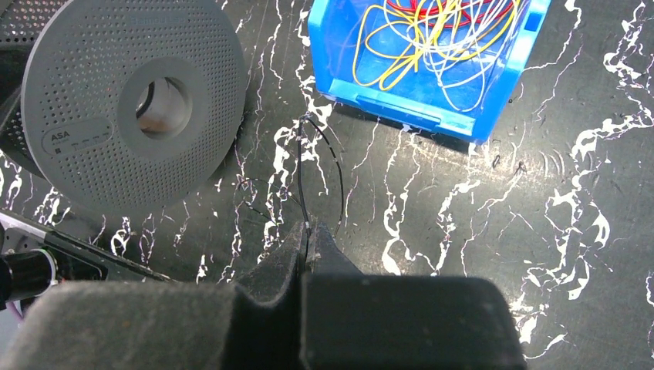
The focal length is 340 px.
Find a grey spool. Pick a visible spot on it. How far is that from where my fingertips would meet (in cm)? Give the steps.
Where the fingertips would meet: pixel (309, 228), depth ≈ 14.9 cm
Grey spool: pixel (126, 165), depth ≈ 26.4 cm
Ahead = object depth − fingertip depth = 26.4 − 14.9 = 11.5 cm
Right of the fingertips ≈ -15.2 cm
Down from the fingertips ≈ -3.6 cm
Total distance = √(ahead² + right² + down²) = √(11.5² + (-15.2)² + (-3.6)²) = 19.4 cm
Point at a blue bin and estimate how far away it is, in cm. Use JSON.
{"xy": [414, 104], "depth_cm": 27.9}
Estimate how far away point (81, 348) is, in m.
0.029
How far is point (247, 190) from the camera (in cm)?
38.5
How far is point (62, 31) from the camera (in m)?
0.192
